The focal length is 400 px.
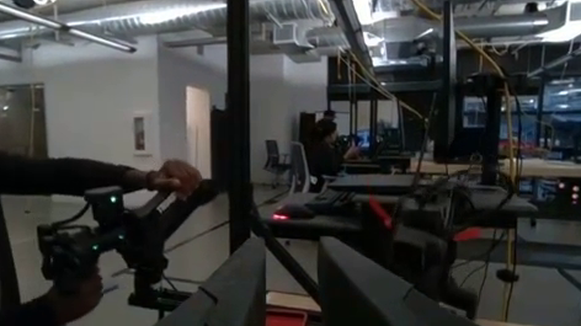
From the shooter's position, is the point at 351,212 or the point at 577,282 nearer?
the point at 351,212

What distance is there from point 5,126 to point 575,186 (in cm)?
595.4

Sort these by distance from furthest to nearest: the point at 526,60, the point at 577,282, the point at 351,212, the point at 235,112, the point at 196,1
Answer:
1. the point at 526,60
2. the point at 196,1
3. the point at 577,282
4. the point at 351,212
5. the point at 235,112

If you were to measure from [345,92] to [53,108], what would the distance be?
147.92 inches

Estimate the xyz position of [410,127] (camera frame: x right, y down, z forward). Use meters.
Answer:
(1.433, -0.422, 5.032)

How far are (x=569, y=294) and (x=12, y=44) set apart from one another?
627.4 centimetres

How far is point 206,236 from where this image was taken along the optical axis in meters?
4.199

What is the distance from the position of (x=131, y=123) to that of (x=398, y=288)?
5.502 m

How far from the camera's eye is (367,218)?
1.162 meters

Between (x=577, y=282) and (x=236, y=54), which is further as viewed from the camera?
(x=577, y=282)

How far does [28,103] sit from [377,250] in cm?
529.4

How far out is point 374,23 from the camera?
16.845ft

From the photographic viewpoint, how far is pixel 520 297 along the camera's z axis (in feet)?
9.359

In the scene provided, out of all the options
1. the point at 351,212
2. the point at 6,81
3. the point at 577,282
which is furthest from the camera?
the point at 6,81

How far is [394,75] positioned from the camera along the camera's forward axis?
17.595ft

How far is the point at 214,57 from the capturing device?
223.53 inches

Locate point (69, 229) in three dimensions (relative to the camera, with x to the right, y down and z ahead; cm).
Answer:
(-40.1, 12.0, 69.1)

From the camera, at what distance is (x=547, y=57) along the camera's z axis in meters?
5.324

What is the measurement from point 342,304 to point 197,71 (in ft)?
18.876

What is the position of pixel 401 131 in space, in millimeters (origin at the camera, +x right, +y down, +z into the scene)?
(1337, -380, 5051)

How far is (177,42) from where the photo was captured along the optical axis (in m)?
5.340

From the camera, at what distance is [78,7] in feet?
14.472
